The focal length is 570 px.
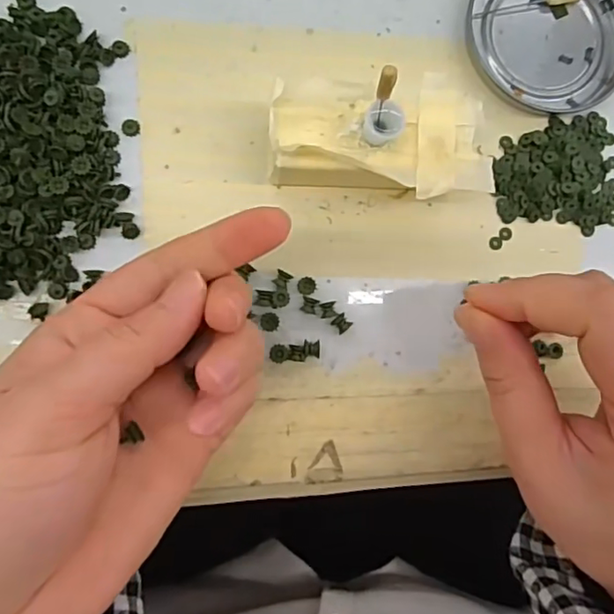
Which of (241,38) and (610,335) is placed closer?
(610,335)

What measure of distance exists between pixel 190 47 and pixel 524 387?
0.192 m

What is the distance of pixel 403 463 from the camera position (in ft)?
0.810

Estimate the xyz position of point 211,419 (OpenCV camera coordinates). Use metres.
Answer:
(-0.028, 0.033, 0.178)

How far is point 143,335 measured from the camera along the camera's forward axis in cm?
17.1

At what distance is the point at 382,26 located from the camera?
0.245m

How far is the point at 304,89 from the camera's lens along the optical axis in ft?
0.682

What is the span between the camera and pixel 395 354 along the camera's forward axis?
9.69 inches

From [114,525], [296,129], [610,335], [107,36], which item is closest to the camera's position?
[610,335]

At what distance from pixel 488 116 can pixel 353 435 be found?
153mm

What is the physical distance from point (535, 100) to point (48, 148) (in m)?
0.212

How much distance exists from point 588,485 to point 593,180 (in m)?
0.141

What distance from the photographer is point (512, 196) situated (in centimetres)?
24.8

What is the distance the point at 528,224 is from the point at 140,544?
198 mm

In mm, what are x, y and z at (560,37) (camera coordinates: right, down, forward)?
(121, -128, 252)

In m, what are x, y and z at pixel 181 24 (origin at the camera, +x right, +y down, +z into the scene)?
(-0.054, -0.124, 0.238)

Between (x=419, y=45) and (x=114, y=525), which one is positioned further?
(x=419, y=45)

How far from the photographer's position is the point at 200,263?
18.5 cm

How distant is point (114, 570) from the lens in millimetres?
181

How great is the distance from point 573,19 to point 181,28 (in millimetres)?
183

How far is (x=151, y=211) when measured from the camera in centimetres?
23.7

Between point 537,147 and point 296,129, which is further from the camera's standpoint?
point 537,147

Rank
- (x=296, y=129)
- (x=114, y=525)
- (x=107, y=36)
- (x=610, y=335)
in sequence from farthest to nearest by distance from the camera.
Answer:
1. (x=107, y=36)
2. (x=296, y=129)
3. (x=114, y=525)
4. (x=610, y=335)
